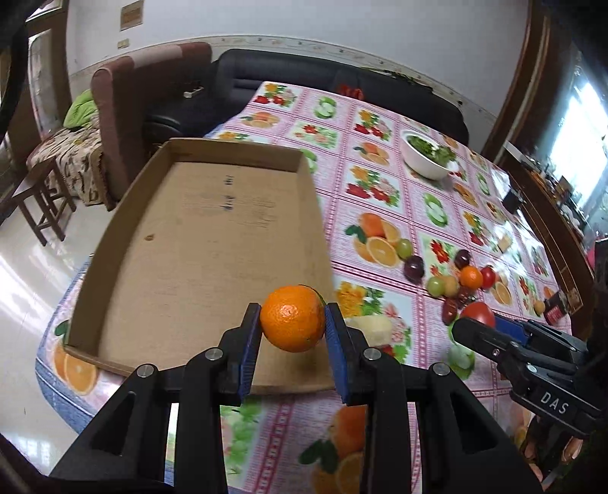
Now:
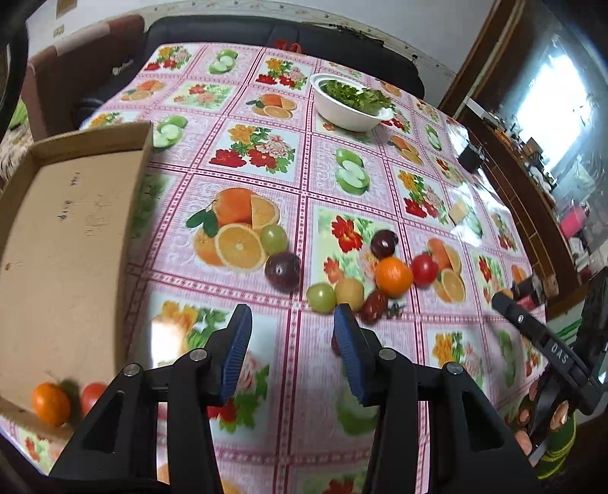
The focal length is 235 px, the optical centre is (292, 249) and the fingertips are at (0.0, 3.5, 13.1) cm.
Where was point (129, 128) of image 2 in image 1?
[281, 151]
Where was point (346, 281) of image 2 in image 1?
[448, 277]
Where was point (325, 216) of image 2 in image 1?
[426, 239]
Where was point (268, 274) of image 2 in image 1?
[407, 268]
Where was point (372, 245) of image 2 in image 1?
[455, 259]
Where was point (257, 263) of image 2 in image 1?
[395, 263]
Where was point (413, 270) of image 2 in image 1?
[482, 276]
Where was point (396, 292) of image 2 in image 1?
[474, 287]
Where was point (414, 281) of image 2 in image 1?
[481, 285]
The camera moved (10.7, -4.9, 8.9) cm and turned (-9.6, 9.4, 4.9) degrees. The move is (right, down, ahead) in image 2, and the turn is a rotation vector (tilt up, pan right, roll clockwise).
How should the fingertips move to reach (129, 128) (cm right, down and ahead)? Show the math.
Same point in image 1: (281, 151)
Lens distortion: too large to triangulate
Estimated depth: about 19.1 cm
Right of the camera: about -18.4 cm
Down from the camera: about -13.6 cm
Offset = (right, down, depth) - fingertips = (-18.4, -13.6, 19.1) - (0.0, 3.5, 13.1) = (-18.4, -17.1, 6.0) cm
Is that point where the fingertips would close? no
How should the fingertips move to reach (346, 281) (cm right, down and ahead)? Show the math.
Same point in image 1: (448, 277)
Lens distortion: significant, but it mostly cancels in the depth
Corrected for the turn = (448, 277) rotated by (9.6, -9.4, -4.9) degrees = (397, 226)
Disparity in y = 226 - 281 = -55 px
Pixels from centre = 226 - 249 = -23 px
Depth = (focal length * move down - pixels from centre * move ahead) / disparity = (235 * (-4.9) - (-23) * 8.9) / (-55) = (-1151.5 - (-204.7)) / (-55) = -946.8 / (-55) = 17.2 cm
Right of the camera = (x - centre x) * depth / focal length = (346 - 292) * 17.2 / 235 = 4.0 cm
Down from the camera = (y - centre y) * depth / focal length = (281 - 249) * 17.2 / 235 = 2.3 cm
Offset = (right, down, depth) - fingertips = (4.0, 2.3, 17.2) - (0.0, 3.5, 13.1) = (4.0, -1.2, 4.1) cm
Is that point where the fingertips would close? no
